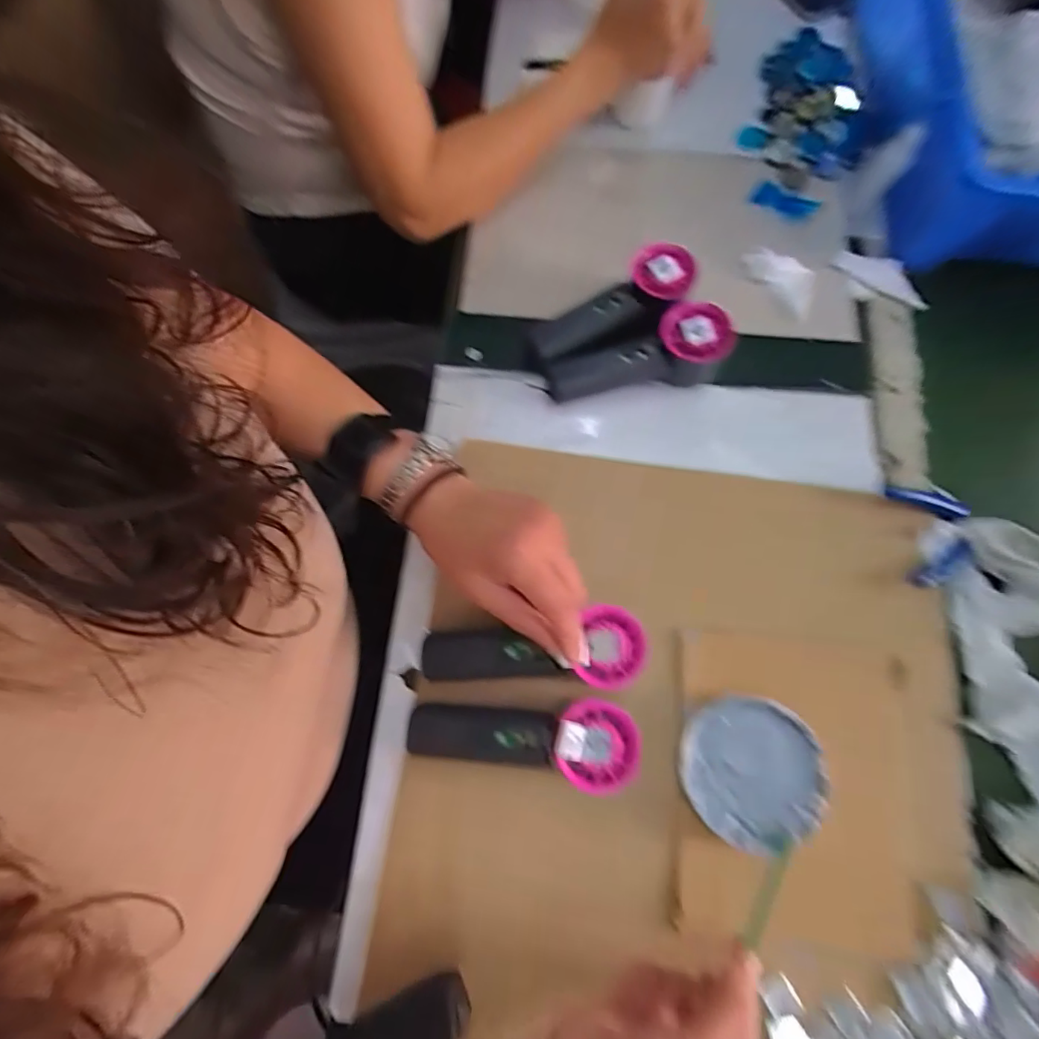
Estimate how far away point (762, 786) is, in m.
0.374
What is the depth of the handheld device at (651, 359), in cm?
46.0
